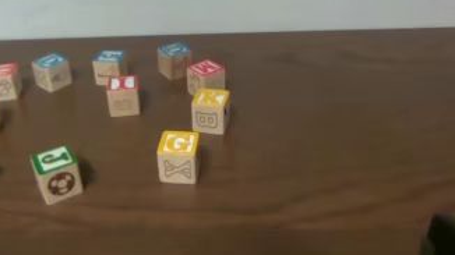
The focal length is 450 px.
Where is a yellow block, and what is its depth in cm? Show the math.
Location: (179, 142)
Edges: (161, 143), (197, 143)
Span in the image = 197 - 161 = 36 px
Actual span ≈ 2.9 cm
Depth = focal length · actual span / span in the image = 450 · 2.9 / 36 = 36.2 cm
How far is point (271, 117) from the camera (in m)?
0.439
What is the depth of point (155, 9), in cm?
61.7
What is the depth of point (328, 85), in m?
0.489
